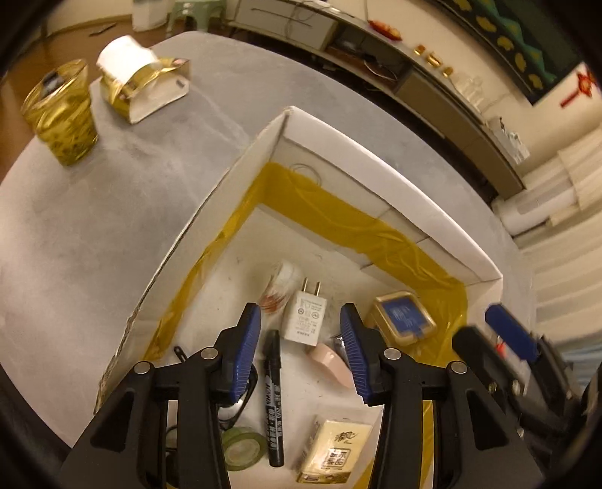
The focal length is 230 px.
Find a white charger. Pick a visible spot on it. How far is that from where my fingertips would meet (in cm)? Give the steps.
Where the fingertips would meet: pixel (297, 310), depth: about 13.1 cm
White charger: pixel (307, 316), depth: about 18.4 cm
Ahead = object depth - fingertip depth = 18.4 - 13.1 = 5.3 cm
Right of the fingertips: about 0.8 cm
Down from the fingertips: about 1.9 cm
Straight-line distance = sqrt(ahead^2 + right^2 + down^2) = sqrt(5.3^2 + 0.8^2 + 1.9^2) = 5.7 cm
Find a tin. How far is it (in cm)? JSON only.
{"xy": [405, 318], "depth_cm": 18.8}
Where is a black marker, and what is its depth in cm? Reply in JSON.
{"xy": [272, 398], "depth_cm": 16.1}
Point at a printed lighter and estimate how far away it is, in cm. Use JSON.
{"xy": [280, 287], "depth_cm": 19.6}
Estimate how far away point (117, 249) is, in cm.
16.8
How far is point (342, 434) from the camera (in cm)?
15.3
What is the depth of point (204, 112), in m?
0.25
